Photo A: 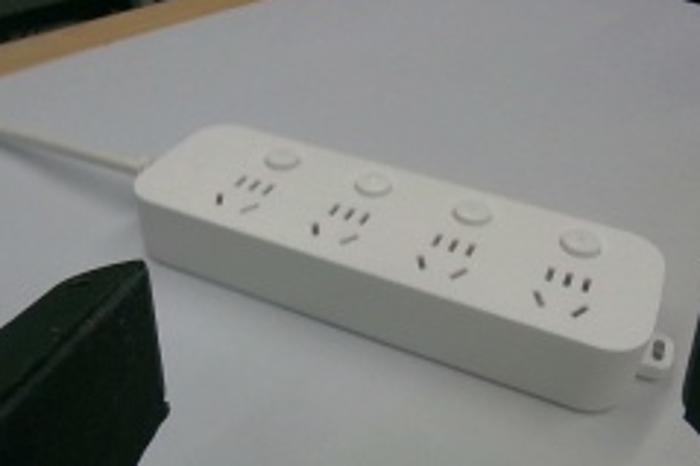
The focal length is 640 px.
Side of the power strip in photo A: right.
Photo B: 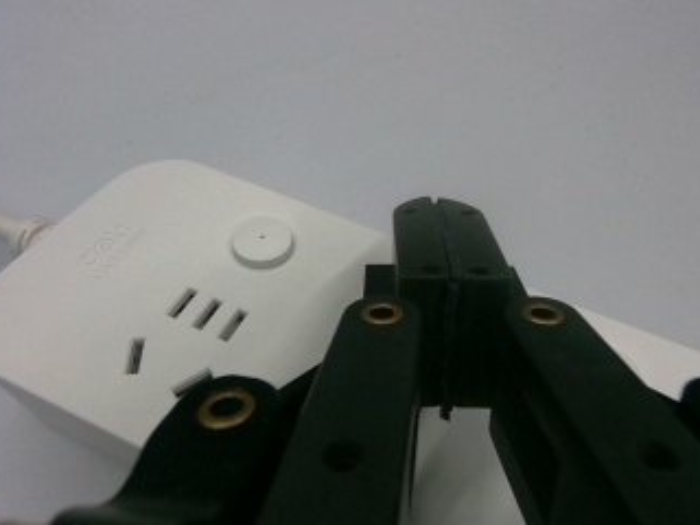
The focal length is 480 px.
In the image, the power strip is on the left.
